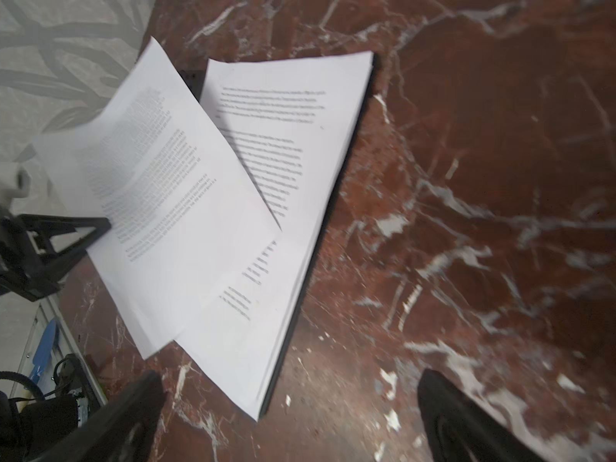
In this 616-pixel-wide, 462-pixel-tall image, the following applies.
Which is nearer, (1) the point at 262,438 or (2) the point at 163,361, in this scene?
(1) the point at 262,438

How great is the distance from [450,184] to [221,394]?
10.33 inches

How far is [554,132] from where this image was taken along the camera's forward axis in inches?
6.45

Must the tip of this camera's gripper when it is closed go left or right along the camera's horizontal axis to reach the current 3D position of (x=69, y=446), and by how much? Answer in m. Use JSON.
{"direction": "left", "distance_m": 0.048}

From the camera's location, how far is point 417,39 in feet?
0.697

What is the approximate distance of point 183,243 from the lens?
0.285 metres

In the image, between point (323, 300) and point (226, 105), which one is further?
point (226, 105)

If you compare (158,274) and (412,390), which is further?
(158,274)

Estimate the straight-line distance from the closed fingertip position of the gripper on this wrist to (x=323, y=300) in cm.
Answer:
12.2

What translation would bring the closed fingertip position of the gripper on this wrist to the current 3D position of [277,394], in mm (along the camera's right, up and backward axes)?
(-18, -80, -126)

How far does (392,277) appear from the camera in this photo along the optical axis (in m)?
0.192

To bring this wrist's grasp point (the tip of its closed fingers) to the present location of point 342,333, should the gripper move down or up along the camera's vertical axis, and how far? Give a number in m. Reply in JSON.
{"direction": "down", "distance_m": 0.023}

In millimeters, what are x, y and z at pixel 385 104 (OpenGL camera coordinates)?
(62, 95, -217)

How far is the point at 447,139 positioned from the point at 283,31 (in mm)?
216

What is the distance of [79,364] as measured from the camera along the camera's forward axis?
15.17 inches

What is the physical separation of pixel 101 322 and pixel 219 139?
0.337m

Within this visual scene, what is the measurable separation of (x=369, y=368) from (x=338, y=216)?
4.32 inches

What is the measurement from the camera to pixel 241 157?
278 millimetres

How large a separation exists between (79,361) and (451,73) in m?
0.595

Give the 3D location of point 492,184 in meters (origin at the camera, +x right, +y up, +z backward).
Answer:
(0.115, 0.028, -0.174)

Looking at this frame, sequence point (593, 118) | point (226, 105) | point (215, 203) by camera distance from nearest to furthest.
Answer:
point (593, 118), point (215, 203), point (226, 105)

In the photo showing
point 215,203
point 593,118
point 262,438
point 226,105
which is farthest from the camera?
point 226,105

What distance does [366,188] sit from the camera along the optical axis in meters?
0.212

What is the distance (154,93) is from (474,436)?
15.67 inches

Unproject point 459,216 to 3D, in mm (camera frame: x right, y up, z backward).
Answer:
(98, 9, -179)

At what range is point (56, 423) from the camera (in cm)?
31.1

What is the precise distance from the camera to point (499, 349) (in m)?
0.159
